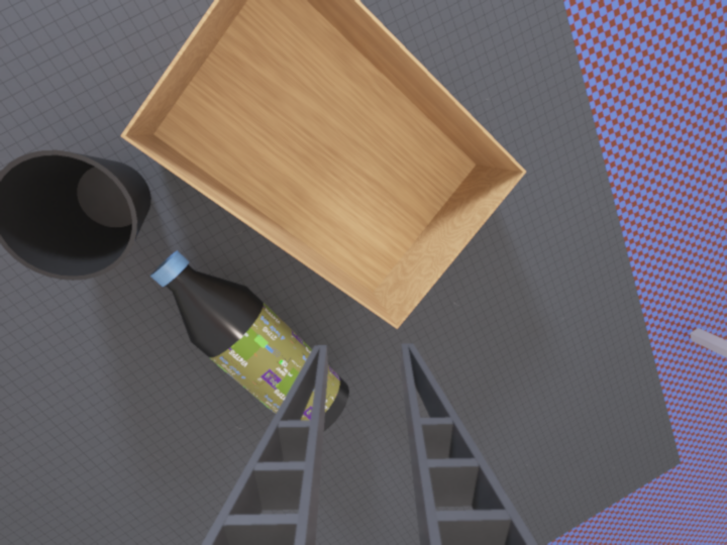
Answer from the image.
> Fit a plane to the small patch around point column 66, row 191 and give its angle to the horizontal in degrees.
83
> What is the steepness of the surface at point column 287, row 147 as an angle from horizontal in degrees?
0
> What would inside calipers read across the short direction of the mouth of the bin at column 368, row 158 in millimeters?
166
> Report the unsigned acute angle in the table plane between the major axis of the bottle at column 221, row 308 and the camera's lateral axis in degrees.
51
